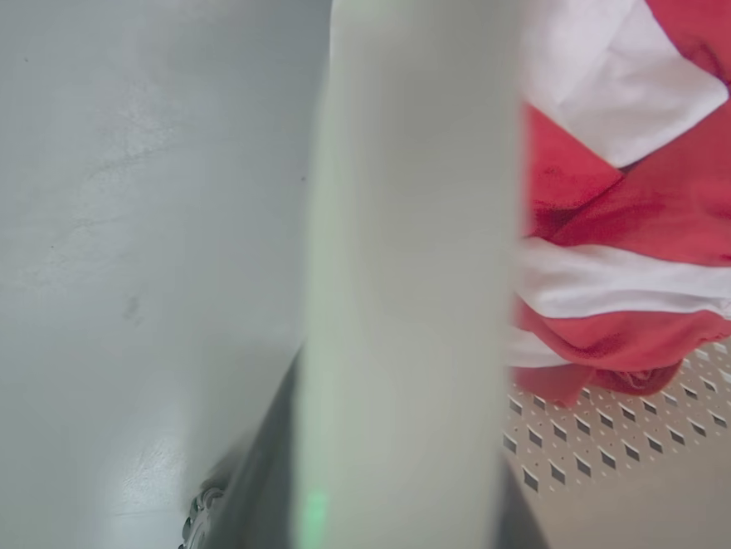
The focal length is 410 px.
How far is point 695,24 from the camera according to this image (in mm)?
137

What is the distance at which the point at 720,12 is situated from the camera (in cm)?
13.3

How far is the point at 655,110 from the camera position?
0.146m

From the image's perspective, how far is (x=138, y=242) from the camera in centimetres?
21.6

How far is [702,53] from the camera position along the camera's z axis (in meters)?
0.143

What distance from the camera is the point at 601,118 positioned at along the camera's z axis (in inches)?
5.78

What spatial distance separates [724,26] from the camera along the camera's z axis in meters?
0.134

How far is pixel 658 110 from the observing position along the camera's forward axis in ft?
0.477

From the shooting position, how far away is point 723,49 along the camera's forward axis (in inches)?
5.47
